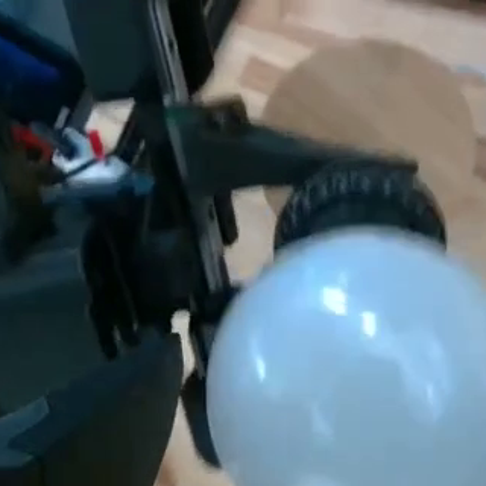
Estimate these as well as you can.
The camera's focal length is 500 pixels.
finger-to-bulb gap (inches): 1.3
